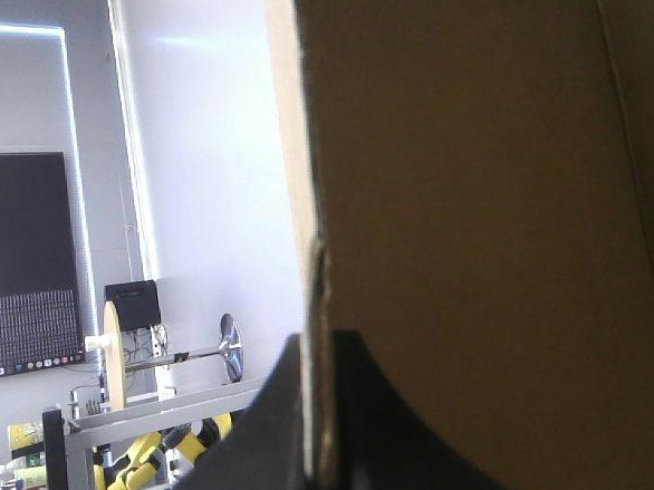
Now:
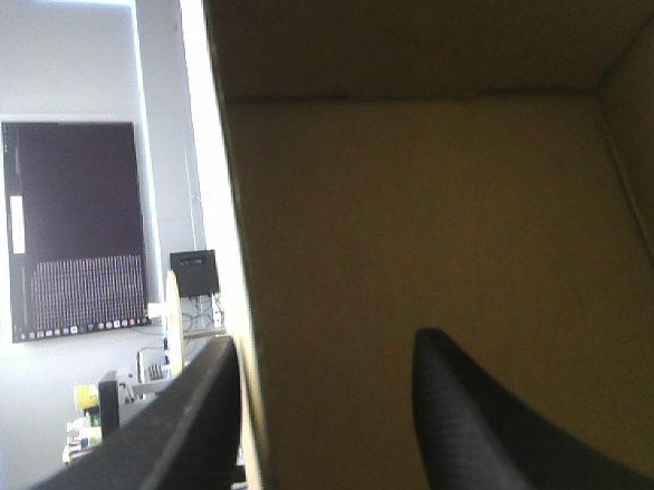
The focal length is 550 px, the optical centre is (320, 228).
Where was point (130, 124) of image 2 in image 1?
[59, 154]
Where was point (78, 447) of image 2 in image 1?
[13, 489]
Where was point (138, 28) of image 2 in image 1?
[68, 56]
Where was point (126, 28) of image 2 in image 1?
[54, 57]
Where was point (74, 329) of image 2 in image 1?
[0, 371]
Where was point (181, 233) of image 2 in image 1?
[116, 265]
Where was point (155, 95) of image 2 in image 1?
[87, 123]
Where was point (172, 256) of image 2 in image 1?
[107, 288]
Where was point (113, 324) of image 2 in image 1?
[43, 363]
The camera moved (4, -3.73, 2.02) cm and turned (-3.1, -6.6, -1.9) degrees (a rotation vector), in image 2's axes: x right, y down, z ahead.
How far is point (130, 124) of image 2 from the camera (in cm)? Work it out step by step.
Match in image 1: (59, 154)
Lens distortion: small
Corrected for the turn = (59, 154) rotated by (3.1, 6.6, 1.9) degrees = (134, 120)
Shift in x = 134 - 130 = 4 px, too small to triangulate
Depth ≈ 454.0 cm
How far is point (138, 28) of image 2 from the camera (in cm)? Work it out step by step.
Match in image 1: (68, 56)
Lens distortion: small
Corrected for the turn = (68, 56) rotated by (3.1, 6.6, 1.9) degrees = (143, 24)
Shift in x = 143 - 138 = 5 px, too small to triangulate
Depth ≈ 467.9 cm
